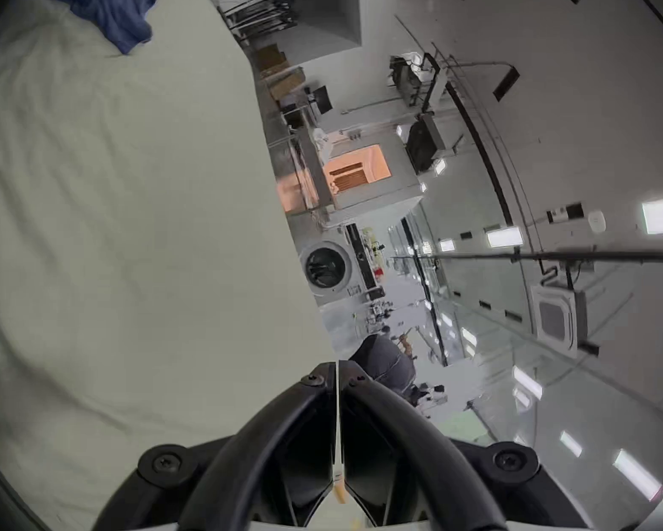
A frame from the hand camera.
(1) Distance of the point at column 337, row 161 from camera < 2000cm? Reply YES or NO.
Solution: YES.
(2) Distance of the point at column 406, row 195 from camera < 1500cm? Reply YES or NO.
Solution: YES.
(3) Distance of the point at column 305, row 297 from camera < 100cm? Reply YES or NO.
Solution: YES.
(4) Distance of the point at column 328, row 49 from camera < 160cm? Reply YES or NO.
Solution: NO.
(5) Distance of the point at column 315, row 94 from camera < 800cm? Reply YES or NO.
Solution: YES.
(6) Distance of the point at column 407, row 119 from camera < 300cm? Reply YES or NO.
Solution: NO.
